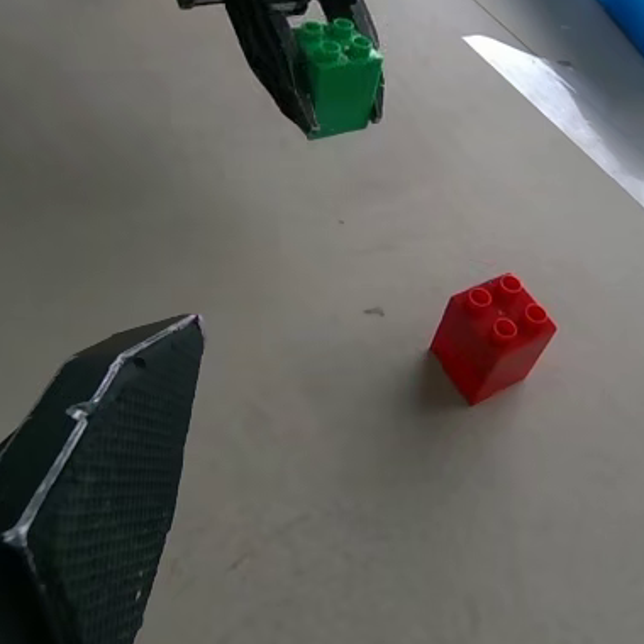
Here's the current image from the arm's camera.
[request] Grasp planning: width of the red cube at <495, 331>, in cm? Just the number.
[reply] 4.4
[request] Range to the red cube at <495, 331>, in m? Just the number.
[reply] 0.229
